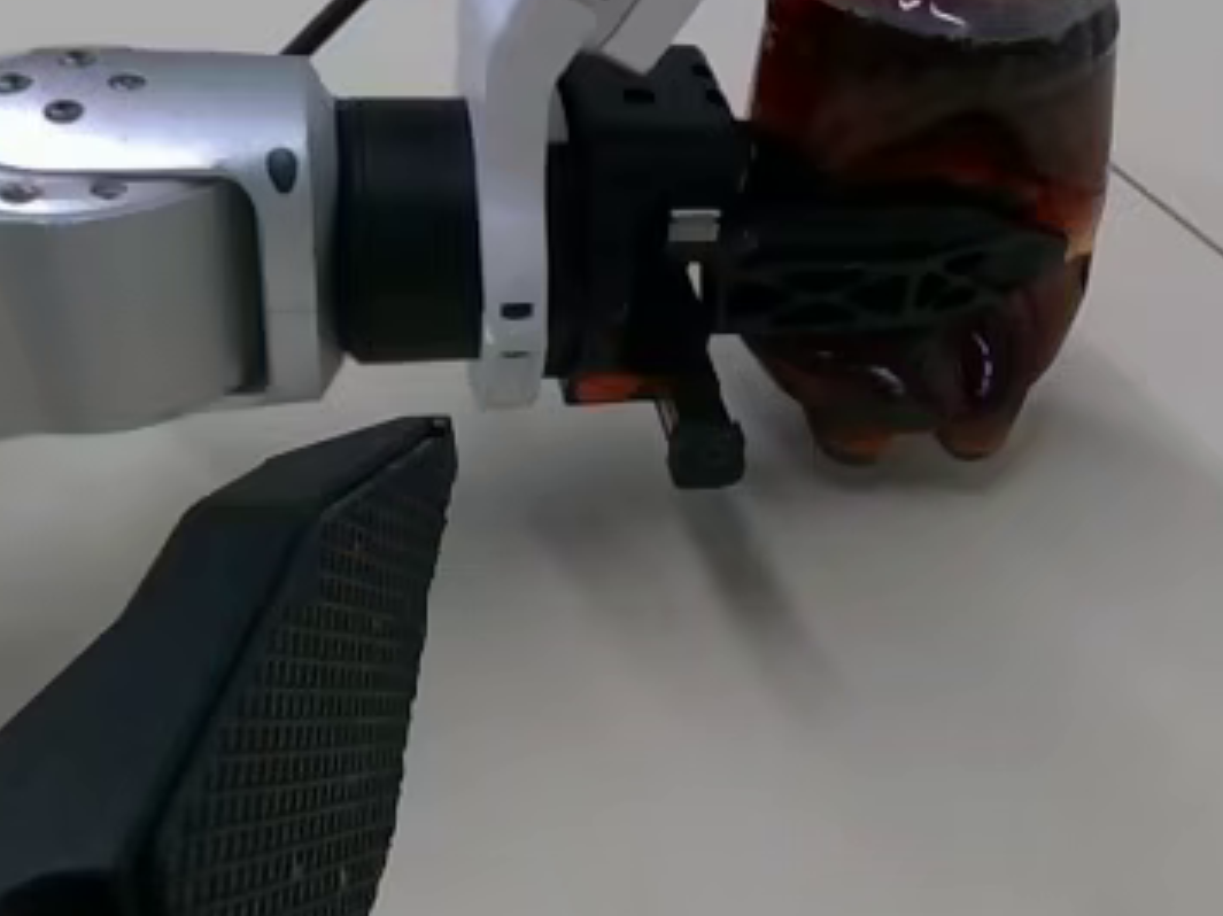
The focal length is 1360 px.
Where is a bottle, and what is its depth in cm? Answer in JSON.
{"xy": [942, 36], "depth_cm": 23.8}
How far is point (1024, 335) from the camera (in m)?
0.283
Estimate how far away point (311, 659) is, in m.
0.074
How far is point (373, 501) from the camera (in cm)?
8.5
